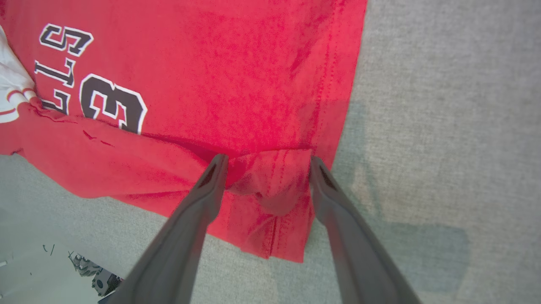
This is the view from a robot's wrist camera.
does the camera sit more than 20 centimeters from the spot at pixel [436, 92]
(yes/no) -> No.
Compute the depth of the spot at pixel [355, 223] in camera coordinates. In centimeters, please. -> Looks like 7.1 centimeters.
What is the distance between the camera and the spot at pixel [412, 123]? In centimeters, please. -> Roughly 11.0 centimeters.
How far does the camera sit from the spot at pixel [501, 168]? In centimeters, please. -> About 10.1 centimeters.
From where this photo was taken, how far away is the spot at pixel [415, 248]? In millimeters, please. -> Approximately 117 millimeters.
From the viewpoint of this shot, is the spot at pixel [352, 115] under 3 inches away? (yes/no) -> No.
